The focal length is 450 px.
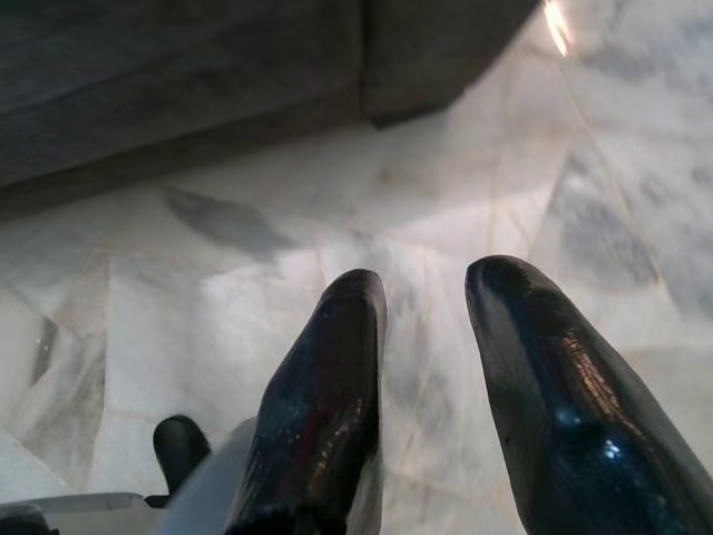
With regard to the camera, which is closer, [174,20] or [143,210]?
[174,20]

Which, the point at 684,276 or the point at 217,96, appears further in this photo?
the point at 684,276

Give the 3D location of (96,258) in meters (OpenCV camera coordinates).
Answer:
(-0.404, -0.006, 0.694)

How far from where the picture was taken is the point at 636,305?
0.652 meters

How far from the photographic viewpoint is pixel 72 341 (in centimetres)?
66.9

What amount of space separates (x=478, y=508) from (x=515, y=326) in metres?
0.651

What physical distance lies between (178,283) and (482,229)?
0.468m

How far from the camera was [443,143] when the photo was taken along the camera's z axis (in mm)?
704

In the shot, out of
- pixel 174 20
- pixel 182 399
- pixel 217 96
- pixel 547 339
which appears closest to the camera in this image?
pixel 547 339

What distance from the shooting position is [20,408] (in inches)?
25.88

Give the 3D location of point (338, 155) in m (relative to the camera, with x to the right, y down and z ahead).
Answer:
(-0.027, -0.171, 0.717)

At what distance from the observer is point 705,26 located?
2.463ft

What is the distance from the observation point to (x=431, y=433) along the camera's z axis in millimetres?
629

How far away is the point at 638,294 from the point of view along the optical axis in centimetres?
65.4

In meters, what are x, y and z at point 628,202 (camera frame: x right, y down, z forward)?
(0.418, -0.091, 0.676)

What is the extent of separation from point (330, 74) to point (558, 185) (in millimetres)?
440

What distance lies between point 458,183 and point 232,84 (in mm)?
420

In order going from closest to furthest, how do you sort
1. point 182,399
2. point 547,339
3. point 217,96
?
point 547,339 < point 217,96 < point 182,399

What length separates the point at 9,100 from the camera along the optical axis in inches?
12.51

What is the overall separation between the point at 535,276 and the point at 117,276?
72.2cm

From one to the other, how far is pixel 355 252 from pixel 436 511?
38.1 centimetres

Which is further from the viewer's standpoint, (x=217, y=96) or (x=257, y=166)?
(x=257, y=166)

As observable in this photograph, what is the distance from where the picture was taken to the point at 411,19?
39.3 centimetres
